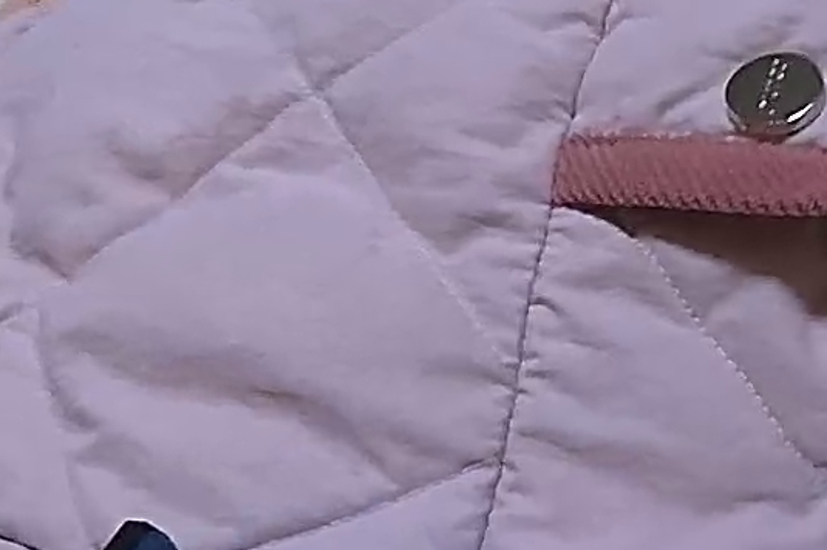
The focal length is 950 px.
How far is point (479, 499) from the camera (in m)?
0.12
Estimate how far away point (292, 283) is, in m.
0.14
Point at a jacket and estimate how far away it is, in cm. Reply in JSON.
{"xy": [407, 268], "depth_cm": 14.0}
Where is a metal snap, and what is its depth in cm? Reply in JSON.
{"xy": [776, 93], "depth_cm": 12.9}
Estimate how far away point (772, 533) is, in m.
0.11
